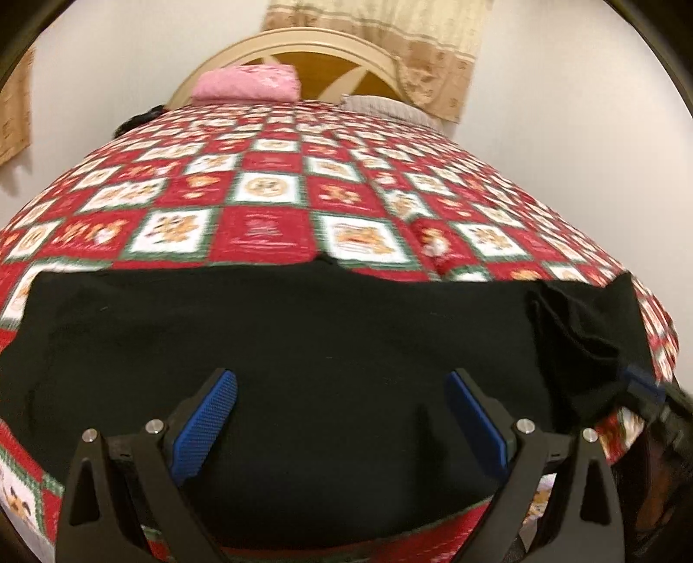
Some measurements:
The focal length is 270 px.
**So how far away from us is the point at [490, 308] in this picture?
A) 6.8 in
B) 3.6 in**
A

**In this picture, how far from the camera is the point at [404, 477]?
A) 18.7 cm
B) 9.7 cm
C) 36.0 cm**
B

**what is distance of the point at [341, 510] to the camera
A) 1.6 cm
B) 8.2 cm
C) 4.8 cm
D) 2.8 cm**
B

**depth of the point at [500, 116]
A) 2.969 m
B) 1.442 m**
B

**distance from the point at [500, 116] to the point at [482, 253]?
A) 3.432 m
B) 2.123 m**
B

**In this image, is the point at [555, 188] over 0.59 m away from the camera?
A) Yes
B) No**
A

